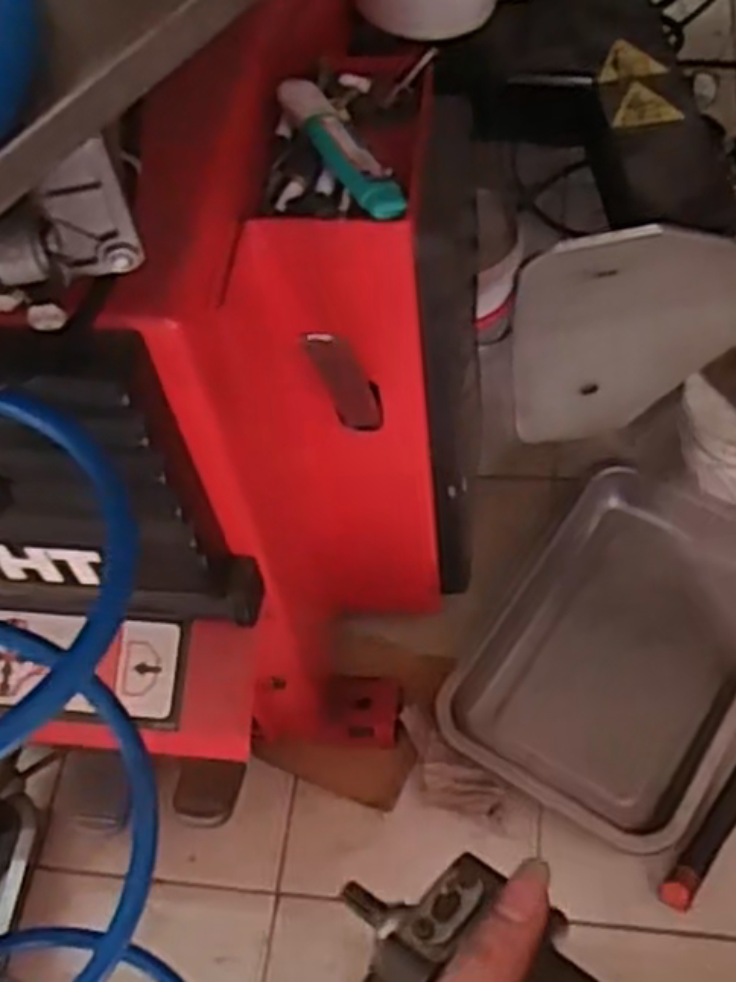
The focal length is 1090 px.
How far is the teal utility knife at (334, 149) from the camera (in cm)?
57.0
